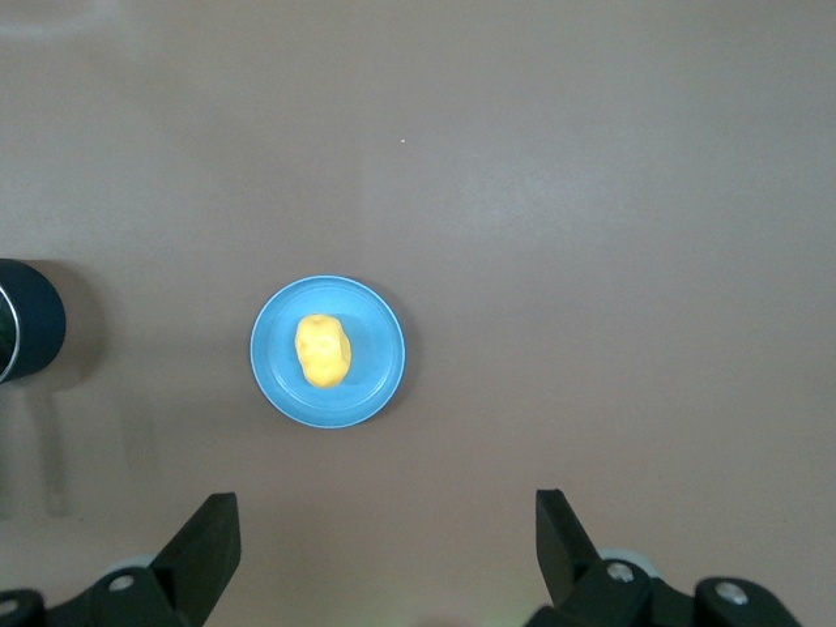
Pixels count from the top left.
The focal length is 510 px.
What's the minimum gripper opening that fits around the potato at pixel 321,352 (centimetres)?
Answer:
That'd be about 6.4 centimetres.
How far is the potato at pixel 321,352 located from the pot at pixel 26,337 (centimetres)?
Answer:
About 35.2 centimetres.
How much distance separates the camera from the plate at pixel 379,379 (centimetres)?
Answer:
Depth: 65.2 centimetres.
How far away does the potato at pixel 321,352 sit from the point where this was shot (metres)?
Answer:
0.605 metres or so.
